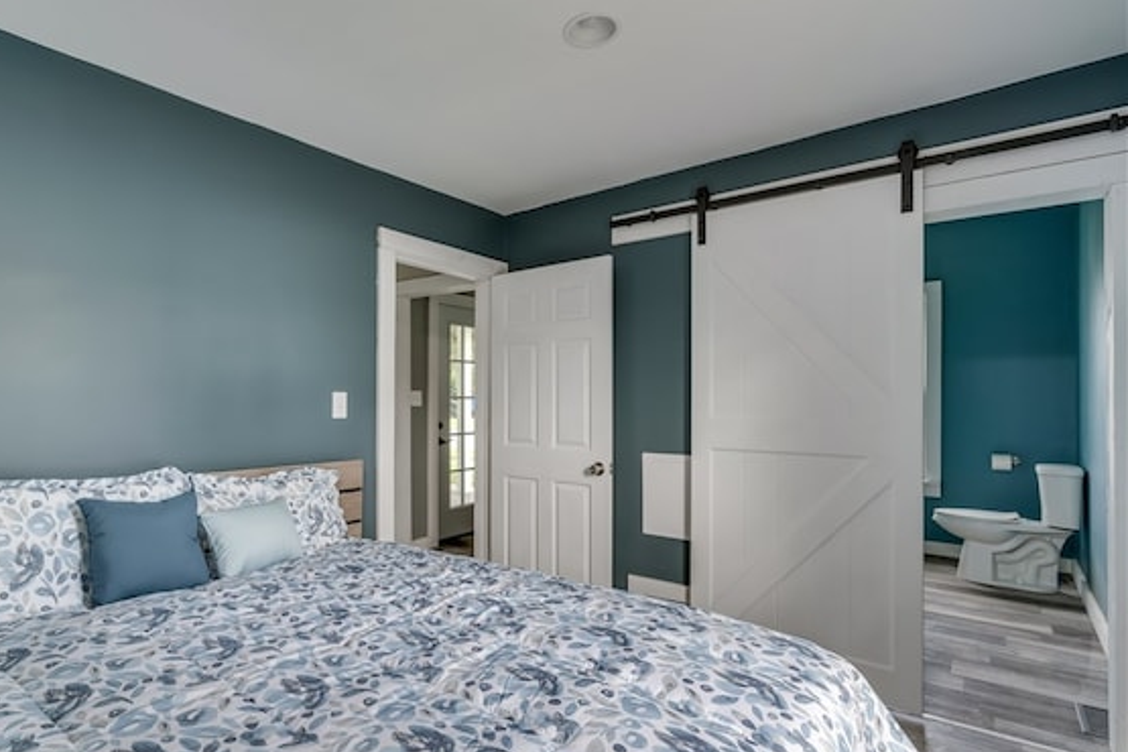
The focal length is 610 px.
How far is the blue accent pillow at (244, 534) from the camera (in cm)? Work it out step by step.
Edges: (207, 547), (296, 523)
True span ≈ 33.8 cm
Span in the image = √((296 - 207)² + (547 - 523)²) = 92 px
Distance = focal length · true span / span in the image = 610 · 33.8 / 92 = 224.1 cm
